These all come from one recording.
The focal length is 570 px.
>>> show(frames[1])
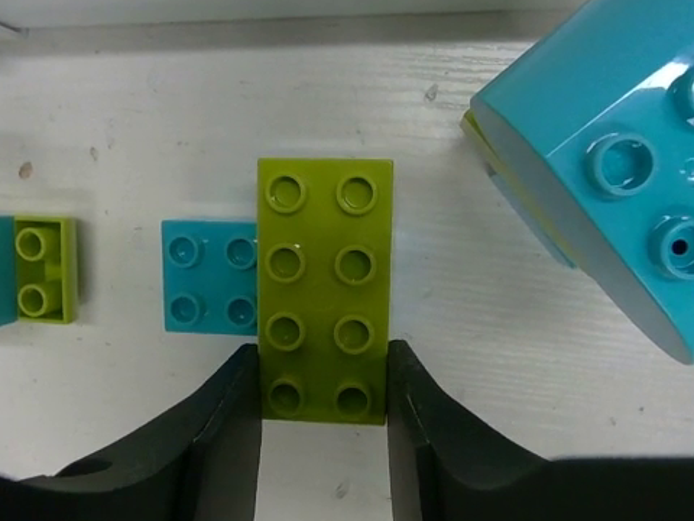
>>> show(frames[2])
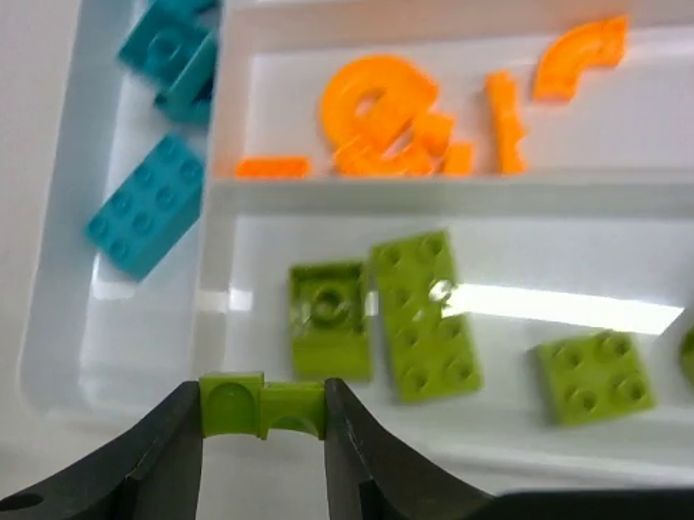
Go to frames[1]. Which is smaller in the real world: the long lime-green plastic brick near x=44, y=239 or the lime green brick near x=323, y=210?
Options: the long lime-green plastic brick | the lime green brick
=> the long lime-green plastic brick
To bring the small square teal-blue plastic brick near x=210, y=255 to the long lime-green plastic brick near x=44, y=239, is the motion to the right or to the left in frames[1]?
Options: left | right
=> left
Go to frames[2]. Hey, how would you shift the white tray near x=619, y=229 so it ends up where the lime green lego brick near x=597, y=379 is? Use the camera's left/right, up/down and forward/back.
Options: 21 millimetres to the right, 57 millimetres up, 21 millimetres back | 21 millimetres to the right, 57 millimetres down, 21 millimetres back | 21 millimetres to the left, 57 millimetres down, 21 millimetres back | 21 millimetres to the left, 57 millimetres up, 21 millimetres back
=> 21 millimetres to the left, 57 millimetres down, 21 millimetres back
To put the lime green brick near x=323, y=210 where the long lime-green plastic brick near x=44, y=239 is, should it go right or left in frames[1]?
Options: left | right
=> left
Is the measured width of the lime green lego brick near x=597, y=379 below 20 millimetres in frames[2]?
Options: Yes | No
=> No
